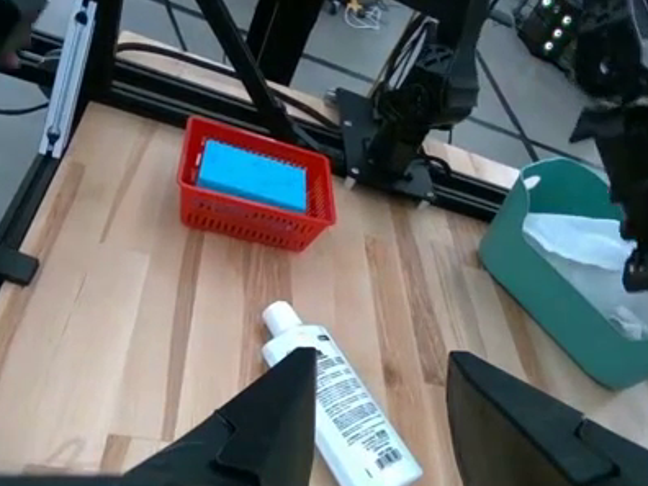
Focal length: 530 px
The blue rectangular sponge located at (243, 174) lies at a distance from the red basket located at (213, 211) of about 4.5cm.
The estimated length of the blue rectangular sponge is 10.2cm.
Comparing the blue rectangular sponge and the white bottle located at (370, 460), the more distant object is the blue rectangular sponge.
